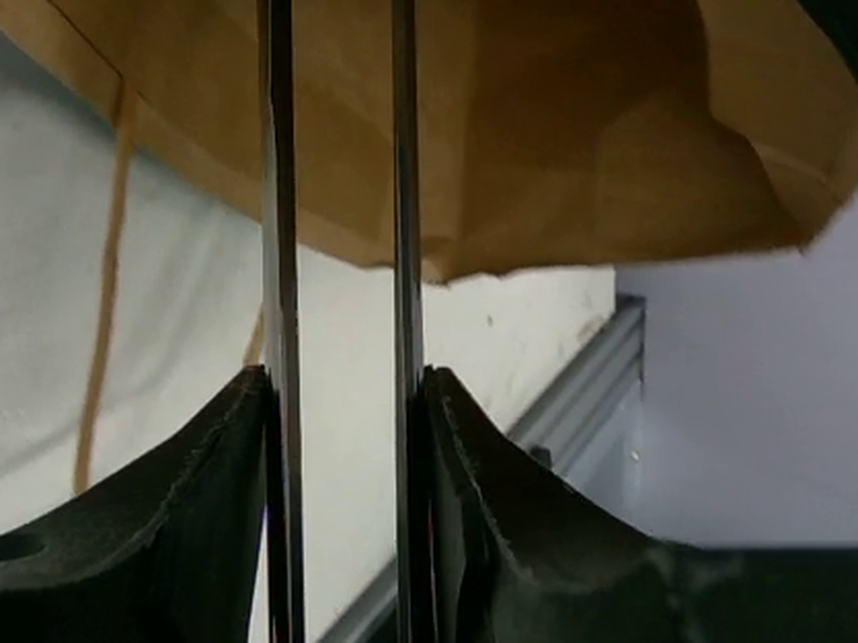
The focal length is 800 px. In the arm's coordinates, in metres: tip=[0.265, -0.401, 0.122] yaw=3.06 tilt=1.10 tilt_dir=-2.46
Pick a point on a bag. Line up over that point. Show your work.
Bag: at (633, 101)
Going straight down, the gripper lands at: (20, 297)
Gap right in the picture: about 0.158 m
Gap up in the picture: about 0.052 m
Picture right, in the arm's axes = (cos(yaw), sin(yaw)) = (cos(3.06), sin(3.06)) = (-0.997, 0.082)
Picture up, in the arm's axes = (-sin(yaw), cos(yaw)) = (-0.082, -0.997)
Move = gap right * picture right + gap up * picture up = 0.158 * (-0.997, 0.082) + 0.052 * (-0.082, -0.997) = (-0.162, -0.039) m
Target = tip + move = (0.265, -0.401) + (-0.162, -0.039) = (0.103, -0.440) m
Distance to move = sqrt((-0.162)^2 + (-0.039)^2) = 0.167 m
Lined up before the move (within 0.02 m)? 0.167 >= 0.02, so no
